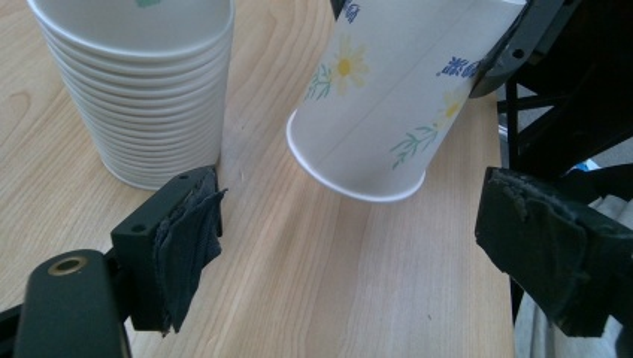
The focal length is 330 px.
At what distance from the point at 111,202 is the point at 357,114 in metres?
0.15

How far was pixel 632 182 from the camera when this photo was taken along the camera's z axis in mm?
296

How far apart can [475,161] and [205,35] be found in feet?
0.83

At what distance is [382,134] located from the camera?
0.12 metres

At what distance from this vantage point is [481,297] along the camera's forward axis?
0.730ft

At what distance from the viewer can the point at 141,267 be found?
6.5 cm

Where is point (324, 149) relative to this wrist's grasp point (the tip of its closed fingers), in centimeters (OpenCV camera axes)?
(-0.6, -1.9, 1.5)

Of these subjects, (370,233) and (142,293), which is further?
(370,233)

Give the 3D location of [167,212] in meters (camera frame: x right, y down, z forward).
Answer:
(-0.033, 0.007, 0.071)

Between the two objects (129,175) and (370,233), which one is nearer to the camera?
(129,175)

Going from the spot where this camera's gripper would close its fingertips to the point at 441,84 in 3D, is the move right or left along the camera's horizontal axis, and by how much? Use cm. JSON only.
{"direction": "right", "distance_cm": 3.0}

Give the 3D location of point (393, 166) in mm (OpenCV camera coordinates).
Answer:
(29, -5, 123)

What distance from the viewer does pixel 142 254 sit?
6.4 cm

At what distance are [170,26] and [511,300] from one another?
264 millimetres

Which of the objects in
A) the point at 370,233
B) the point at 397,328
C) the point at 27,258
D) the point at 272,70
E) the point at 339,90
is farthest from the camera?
the point at 272,70

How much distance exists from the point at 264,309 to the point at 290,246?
0.04 m

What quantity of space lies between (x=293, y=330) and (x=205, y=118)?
12.2cm

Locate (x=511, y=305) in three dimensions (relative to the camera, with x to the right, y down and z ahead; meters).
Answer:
(0.138, 0.089, 0.227)

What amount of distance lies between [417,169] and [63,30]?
0.14 meters

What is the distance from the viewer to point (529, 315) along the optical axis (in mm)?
235

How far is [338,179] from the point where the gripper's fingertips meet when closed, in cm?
1.9

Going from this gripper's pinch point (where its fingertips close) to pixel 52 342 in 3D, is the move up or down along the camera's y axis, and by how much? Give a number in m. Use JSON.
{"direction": "down", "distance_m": 0.016}

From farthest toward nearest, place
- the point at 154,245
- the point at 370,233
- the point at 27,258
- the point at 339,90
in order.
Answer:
the point at 370,233 > the point at 27,258 > the point at 339,90 > the point at 154,245

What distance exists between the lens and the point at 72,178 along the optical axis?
0.18 meters

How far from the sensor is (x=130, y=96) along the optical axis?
0.417 feet

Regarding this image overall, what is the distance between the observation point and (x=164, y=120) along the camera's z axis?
0.14 m
